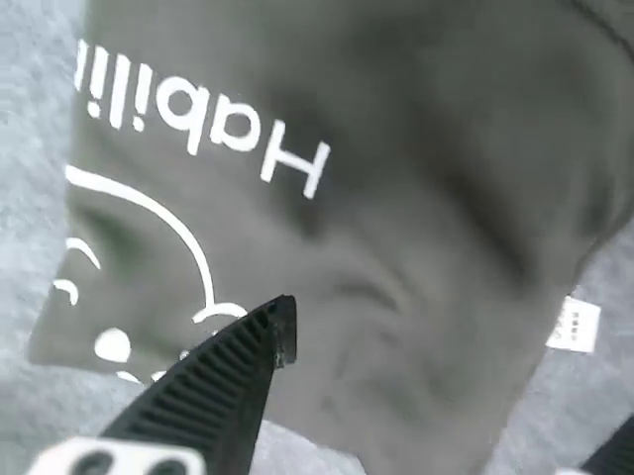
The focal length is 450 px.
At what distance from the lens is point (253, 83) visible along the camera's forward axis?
139mm

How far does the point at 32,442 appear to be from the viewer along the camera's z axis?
20.4 cm

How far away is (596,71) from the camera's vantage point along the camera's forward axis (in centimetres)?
13.0

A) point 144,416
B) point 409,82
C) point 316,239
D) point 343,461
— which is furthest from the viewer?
point 343,461

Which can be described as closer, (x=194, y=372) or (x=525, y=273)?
(x=194, y=372)

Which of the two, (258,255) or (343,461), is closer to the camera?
(258,255)

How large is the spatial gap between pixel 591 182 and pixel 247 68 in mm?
113

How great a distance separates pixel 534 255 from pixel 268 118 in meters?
0.10

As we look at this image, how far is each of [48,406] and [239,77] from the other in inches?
6.50

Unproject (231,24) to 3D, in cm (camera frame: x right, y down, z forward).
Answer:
(-2.8, -6.4, 13.4)

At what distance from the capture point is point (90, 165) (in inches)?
6.06

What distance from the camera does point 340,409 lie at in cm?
18.0

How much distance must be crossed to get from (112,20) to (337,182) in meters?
0.09

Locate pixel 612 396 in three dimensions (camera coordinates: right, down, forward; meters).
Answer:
(0.105, 0.058, 0.164)

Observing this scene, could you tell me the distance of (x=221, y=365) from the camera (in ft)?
0.33

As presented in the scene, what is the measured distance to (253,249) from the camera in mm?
159

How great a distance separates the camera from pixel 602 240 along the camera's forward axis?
0.15 m

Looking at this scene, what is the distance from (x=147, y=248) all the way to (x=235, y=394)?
0.291 feet

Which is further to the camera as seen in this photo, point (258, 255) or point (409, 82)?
point (258, 255)

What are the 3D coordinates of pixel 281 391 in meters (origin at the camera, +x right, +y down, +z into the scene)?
(-0.018, 0.062, 0.179)

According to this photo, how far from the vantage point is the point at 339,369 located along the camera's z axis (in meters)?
0.17

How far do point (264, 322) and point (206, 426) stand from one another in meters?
0.04

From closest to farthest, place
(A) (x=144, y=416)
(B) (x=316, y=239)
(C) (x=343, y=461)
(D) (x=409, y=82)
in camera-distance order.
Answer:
1. (A) (x=144, y=416)
2. (D) (x=409, y=82)
3. (B) (x=316, y=239)
4. (C) (x=343, y=461)
